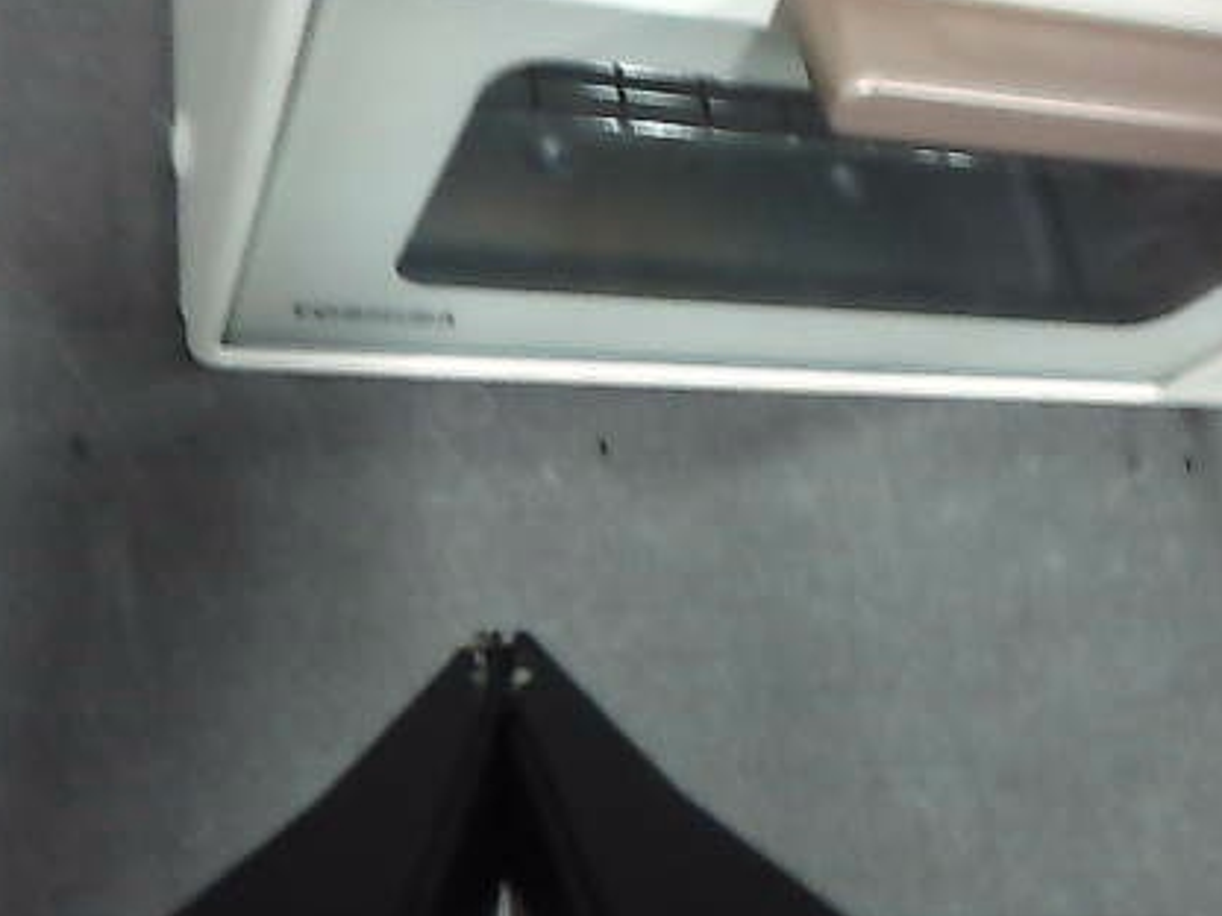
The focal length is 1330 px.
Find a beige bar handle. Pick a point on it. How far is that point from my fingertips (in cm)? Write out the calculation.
Where the fingertips would meet: at (511, 730), depth ≈ 12.3 cm
Beige bar handle: at (920, 68), depth ≈ 21.2 cm
Forward = object depth - fingertip depth = 21.2 - 12.3 = 8.9 cm
Right of the fingertips ≈ 6.5 cm
Down from the fingertips ≈ -8.4 cm
Distance = √(forward² + right² + down²) = √(8.9² + 6.5² + (-8.4)²) = 13.9 cm
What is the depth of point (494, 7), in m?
0.220
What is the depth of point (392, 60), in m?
0.231
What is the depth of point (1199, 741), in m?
0.416
